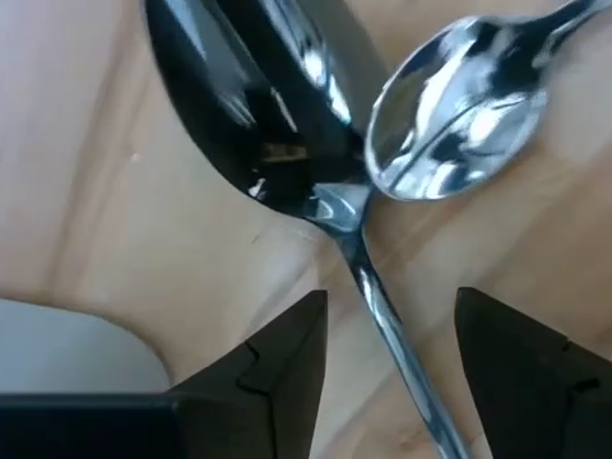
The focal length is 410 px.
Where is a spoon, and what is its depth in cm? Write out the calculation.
Position in the image: (460, 102)
Opposite edges: (420, 48), (537, 120)
Size in pixels = √((537 − 420)² + (120 − 48)²) = 137 px
Real size ≈ 2.7 cm
Depth = focal length × real size / size in pixels = 410 × 2.7 / 137 = 8.1 cm
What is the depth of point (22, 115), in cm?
9.2
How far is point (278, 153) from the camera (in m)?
0.081
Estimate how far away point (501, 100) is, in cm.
7.7
